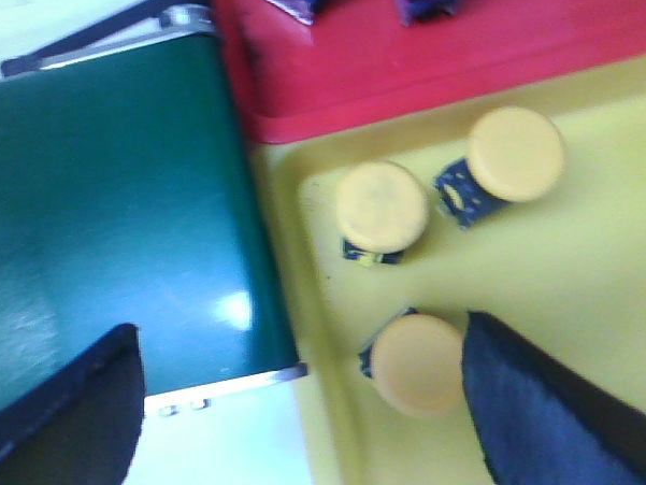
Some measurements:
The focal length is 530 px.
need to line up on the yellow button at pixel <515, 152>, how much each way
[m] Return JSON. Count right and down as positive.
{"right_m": 0.083, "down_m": -0.019}
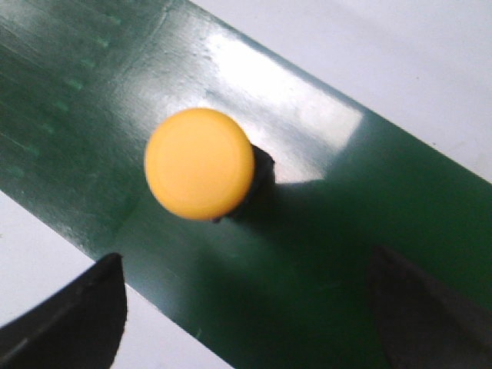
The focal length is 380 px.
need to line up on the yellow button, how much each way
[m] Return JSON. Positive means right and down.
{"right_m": -0.016, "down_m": -0.037}
